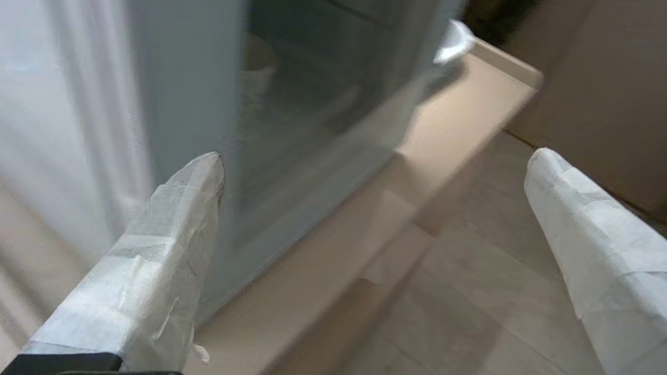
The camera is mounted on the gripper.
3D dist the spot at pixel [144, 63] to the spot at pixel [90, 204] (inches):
7
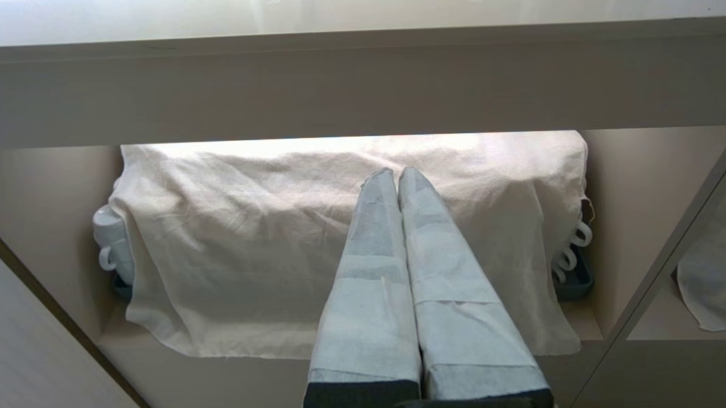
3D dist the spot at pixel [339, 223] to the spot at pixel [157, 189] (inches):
12
